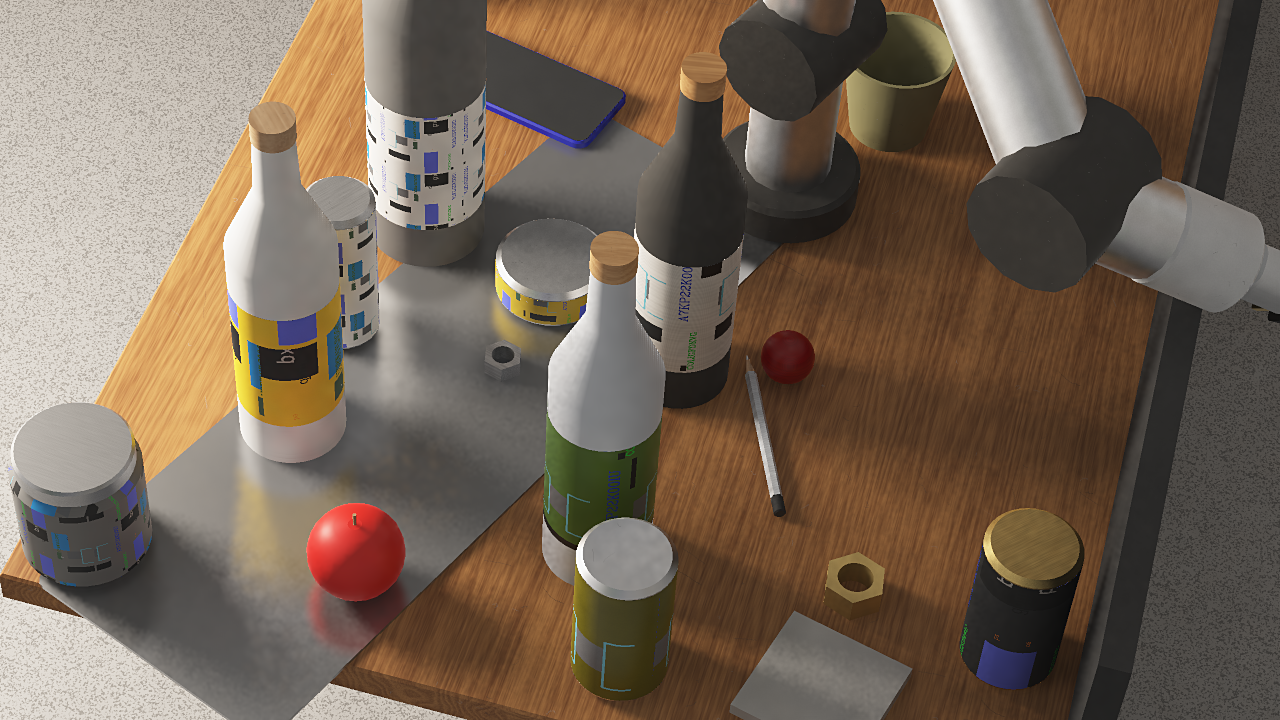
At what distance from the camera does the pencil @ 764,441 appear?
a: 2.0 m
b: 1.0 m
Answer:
a: 2.0 m
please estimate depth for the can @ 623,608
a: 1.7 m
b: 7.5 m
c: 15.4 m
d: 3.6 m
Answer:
a: 1.7 m
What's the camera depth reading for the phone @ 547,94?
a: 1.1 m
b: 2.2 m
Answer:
b: 2.2 m
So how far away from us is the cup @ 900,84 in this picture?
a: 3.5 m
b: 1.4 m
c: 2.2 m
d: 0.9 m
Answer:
c: 2.2 m
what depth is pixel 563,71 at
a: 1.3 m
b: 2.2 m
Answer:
b: 2.2 m
